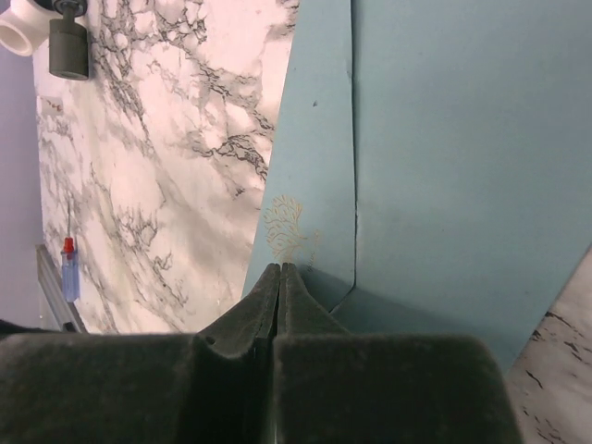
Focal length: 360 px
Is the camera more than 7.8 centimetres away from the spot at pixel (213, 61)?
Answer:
yes
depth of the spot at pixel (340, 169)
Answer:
~12.8 centimetres
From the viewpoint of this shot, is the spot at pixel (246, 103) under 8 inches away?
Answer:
yes
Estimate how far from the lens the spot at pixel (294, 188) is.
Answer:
~14.5 centimetres
